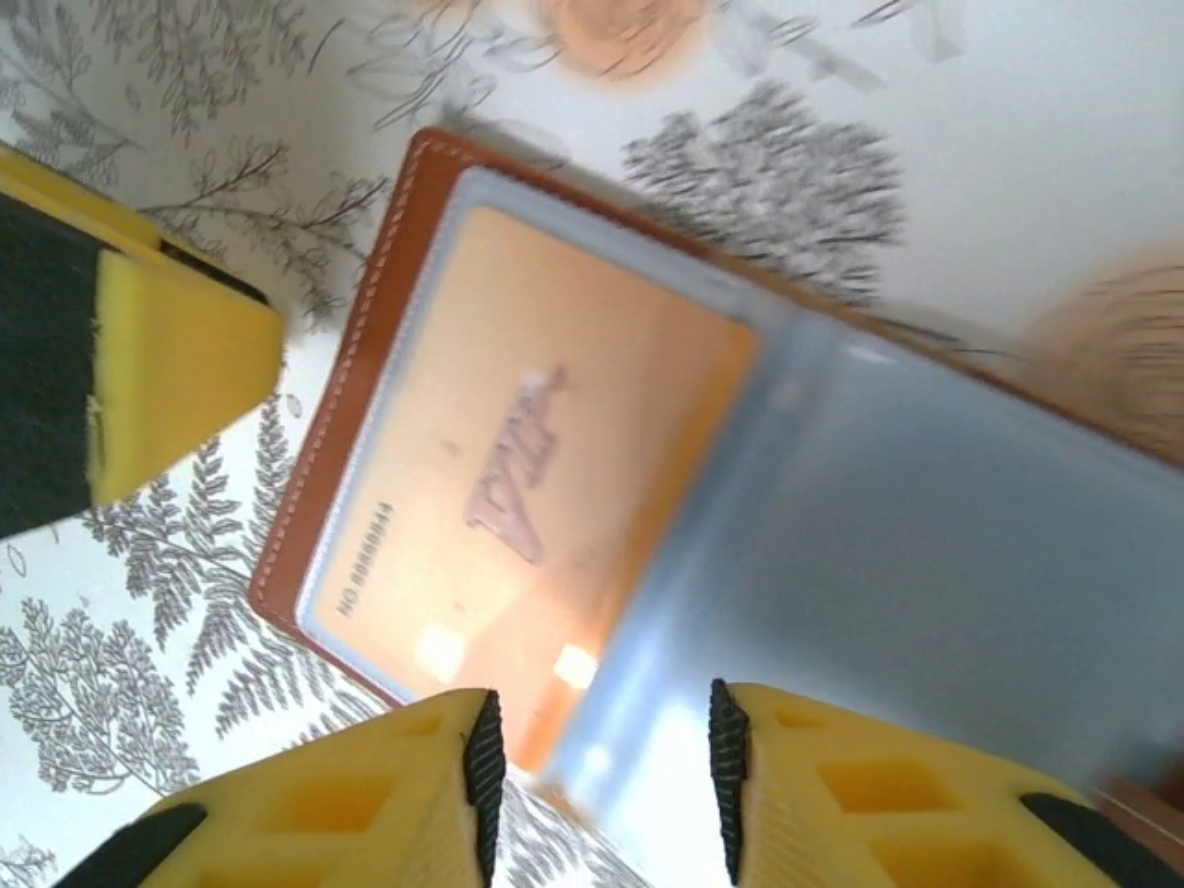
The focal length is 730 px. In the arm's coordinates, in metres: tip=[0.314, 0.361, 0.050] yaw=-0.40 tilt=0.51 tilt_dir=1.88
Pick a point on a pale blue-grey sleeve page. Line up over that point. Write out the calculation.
Pale blue-grey sleeve page: pixel (925, 554)
Going straight down, the gripper lands at: (660, 651)
Error right in the image ≈ 0.040 m
Error up in the image ≈ 0.019 m
Image right, in the arm's axes = (cos(yaw), sin(yaw)) = (cos(-0.40), sin(-0.40)) = (0.921, -0.389)
Image up, in the arm's axes = (-sin(yaw), cos(yaw)) = (0.389, 0.921)
Move = error right · image right + error up · image up = 0.040 · (0.921, -0.389) + 0.019 · (0.389, 0.921) = (0.044, 0.002) m
Goal = tip + move = (0.314, 0.361) + (0.044, 0.002) = (0.358, 0.363) m
Distance to move = √(0.044² + 0.002²) = 0.044 m
Lined up before the move (within 0.02 m)? 0.044 ≥ 0.02, so no
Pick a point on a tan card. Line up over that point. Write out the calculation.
Tan card: pixel (518, 491)
Going straight down, the gripper lands at: (660, 651)
Error right in the image ≈ -0.025 m
Error up in the image ≈ 0.026 m
Image right, in the arm's axes = (cos(yaw), sin(yaw)) = (cos(-0.40), sin(-0.40)) = (0.921, -0.389)
Image up, in the arm's axes = (-sin(yaw), cos(yaw)) = (0.389, 0.921)
Move = error right · image right + error up · image up = -0.025 · (0.921, -0.389) + 0.026 · (0.389, 0.921) = (-0.013, 0.034) m
Goal = tip + move = (0.314, 0.361) + (-0.013, 0.034) = (0.301, 0.395) m
Distance to move = √((-0.013)² + 0.034²) = 0.036 m
Lined up before the move (within 0.02 m)? 0.036 ≥ 0.02, so no
